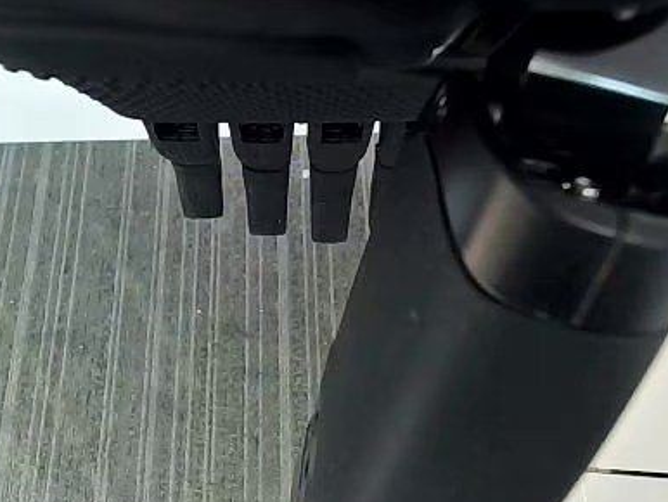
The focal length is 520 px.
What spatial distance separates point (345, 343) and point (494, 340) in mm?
28

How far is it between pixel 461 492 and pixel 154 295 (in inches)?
22.40

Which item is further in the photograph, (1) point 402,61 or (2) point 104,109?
(2) point 104,109

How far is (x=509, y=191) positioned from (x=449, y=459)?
1.58 inches

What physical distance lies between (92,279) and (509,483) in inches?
23.93

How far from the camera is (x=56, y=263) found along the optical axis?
0.604 m

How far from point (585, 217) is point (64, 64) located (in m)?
0.062

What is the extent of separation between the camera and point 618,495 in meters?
0.425

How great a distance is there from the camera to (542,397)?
0.219ft

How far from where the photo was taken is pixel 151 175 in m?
0.637

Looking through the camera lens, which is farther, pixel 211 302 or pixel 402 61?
pixel 211 302

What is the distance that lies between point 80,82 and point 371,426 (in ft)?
0.208

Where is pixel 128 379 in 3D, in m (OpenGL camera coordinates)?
(-0.226, -0.141, -0.575)

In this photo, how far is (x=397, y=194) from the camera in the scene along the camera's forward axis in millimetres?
70

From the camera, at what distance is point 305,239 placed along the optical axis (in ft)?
2.047

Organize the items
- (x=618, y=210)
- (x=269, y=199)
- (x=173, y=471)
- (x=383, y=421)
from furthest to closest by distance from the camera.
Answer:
(x=173, y=471) > (x=269, y=199) > (x=383, y=421) > (x=618, y=210)

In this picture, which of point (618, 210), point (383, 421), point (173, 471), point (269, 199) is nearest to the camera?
point (618, 210)

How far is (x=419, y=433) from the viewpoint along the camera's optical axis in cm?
7.4

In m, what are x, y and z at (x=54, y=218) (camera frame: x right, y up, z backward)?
(-0.341, 0.039, -0.617)

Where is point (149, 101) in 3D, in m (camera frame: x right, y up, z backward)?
(-0.028, 0.023, -0.076)

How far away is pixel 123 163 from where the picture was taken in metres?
0.640

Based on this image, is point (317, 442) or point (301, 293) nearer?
point (317, 442)

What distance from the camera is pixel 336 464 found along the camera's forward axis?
0.089 meters
